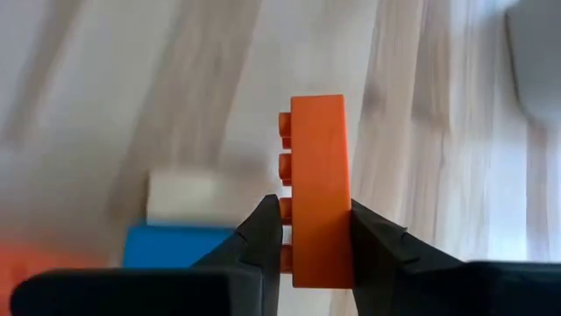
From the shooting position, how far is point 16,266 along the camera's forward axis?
0.125 m

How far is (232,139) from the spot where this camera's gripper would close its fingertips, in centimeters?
7.8

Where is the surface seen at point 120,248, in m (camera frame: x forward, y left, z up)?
(0.140, 0.082, -0.044)

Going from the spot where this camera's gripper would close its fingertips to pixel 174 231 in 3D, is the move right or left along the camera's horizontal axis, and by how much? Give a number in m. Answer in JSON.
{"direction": "left", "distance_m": 0.064}

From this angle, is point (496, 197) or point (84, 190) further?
point (496, 197)

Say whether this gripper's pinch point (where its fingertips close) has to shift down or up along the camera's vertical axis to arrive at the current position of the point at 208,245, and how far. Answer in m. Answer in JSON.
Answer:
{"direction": "down", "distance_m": 0.024}

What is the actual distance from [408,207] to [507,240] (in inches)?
3.98

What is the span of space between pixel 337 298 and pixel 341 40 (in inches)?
6.85

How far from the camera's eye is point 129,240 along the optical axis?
13.0cm

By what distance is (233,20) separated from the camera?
18.0 centimetres

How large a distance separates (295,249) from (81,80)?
14.2 cm

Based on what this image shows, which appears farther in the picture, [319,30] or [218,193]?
[319,30]

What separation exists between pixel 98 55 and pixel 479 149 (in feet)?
0.914

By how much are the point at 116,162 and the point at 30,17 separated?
8.5cm

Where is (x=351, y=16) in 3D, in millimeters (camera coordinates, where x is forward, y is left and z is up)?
(212, -50, 108)

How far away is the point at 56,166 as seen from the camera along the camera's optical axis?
137 millimetres

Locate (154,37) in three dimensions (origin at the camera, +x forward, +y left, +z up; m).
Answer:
(0.162, 0.075, 0.070)

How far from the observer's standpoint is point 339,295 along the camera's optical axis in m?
0.174

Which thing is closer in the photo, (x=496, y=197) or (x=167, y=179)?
(x=167, y=179)

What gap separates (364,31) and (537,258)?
23.7cm

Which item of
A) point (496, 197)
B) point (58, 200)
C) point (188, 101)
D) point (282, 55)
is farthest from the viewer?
point (496, 197)

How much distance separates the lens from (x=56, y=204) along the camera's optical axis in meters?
0.134

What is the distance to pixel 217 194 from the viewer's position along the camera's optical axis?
153mm

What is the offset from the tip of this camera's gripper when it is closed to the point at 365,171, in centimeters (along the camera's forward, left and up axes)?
(8.5, -4.4, 1.0)

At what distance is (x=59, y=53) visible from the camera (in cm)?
14.5

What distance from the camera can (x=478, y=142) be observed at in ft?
0.772

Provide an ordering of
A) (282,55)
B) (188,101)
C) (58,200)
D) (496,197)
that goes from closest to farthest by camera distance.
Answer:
1. (58,200)
2. (188,101)
3. (282,55)
4. (496,197)
